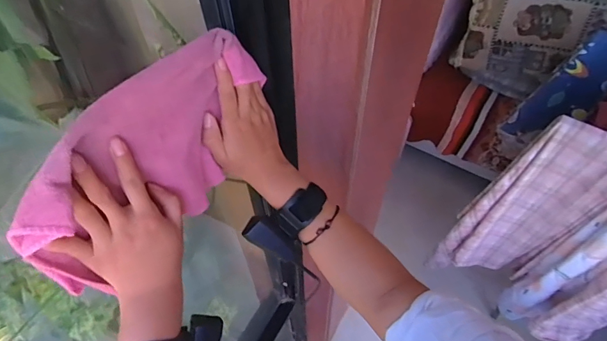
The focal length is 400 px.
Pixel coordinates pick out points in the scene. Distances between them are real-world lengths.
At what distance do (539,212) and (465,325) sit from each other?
1485mm

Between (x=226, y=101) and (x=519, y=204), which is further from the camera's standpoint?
(x=519, y=204)

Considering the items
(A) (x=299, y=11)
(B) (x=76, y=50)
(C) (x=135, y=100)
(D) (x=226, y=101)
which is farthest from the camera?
(B) (x=76, y=50)

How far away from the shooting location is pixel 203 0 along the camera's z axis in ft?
1.312

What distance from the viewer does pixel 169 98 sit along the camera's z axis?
350 millimetres

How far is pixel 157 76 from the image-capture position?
0.329 metres

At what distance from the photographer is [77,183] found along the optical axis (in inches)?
11.87

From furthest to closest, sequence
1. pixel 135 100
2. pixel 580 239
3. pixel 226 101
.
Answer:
pixel 580 239 > pixel 226 101 > pixel 135 100

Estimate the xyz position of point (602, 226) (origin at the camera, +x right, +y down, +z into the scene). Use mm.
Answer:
(1078, 202, 1373)

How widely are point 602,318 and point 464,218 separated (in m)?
0.661

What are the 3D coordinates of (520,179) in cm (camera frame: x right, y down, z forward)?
(87.1, 3.5, 155.0)

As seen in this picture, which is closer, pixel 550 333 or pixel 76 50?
pixel 76 50

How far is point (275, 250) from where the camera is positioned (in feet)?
1.533

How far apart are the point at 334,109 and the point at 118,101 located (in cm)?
22.5

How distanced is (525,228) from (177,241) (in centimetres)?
171.0

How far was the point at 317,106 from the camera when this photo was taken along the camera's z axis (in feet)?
1.495

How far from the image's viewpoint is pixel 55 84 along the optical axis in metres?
0.564

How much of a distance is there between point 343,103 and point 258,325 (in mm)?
848

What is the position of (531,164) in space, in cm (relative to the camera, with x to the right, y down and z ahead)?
(88.5, -2.3, 150.5)

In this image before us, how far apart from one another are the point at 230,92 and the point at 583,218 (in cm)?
155.3

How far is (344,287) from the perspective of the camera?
1.523ft

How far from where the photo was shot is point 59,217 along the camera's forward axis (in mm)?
260

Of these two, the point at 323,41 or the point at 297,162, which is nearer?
the point at 323,41
